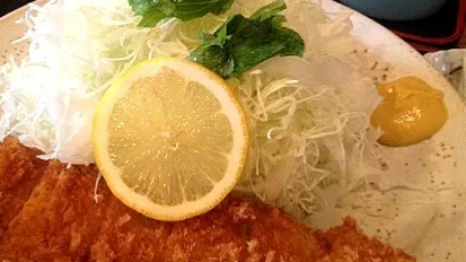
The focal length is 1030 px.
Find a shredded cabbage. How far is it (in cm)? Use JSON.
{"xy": [270, 94], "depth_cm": 43.5}
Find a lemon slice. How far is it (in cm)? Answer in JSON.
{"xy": [170, 139], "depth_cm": 41.0}
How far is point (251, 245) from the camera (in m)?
0.390
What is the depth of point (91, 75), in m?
0.446
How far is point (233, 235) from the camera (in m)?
0.397
